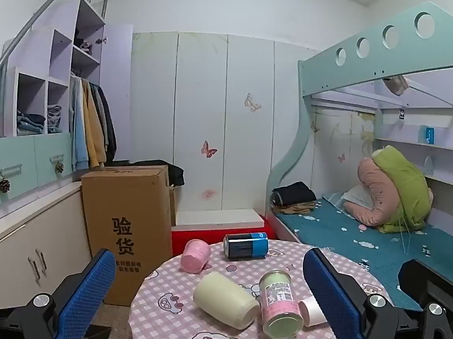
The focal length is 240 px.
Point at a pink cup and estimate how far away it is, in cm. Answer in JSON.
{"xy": [195, 255], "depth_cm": 55.2}
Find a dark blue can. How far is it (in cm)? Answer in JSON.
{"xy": [246, 245], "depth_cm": 60.7}
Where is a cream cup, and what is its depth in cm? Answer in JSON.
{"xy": [225, 300], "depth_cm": 37.6}
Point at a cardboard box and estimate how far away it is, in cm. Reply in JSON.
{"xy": [126, 228], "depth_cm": 121.0}
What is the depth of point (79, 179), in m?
1.310
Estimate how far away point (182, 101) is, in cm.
180.2
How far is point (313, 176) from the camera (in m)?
2.026
